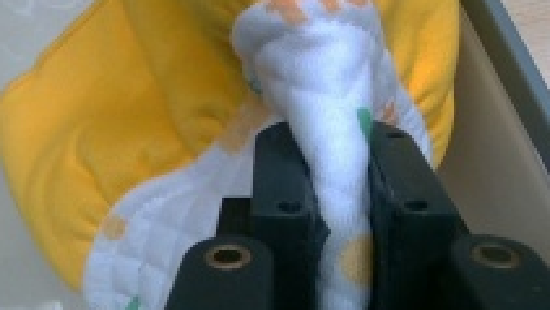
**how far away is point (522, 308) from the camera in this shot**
6.2 centimeters

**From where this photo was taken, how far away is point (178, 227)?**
13.1 centimeters

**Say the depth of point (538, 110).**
14.6 centimeters

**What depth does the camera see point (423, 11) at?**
12.5 centimeters

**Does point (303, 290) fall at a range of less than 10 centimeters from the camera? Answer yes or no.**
yes

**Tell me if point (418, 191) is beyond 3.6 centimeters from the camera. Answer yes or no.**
yes

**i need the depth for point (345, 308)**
8.3 centimeters

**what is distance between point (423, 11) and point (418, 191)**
6.0 centimeters

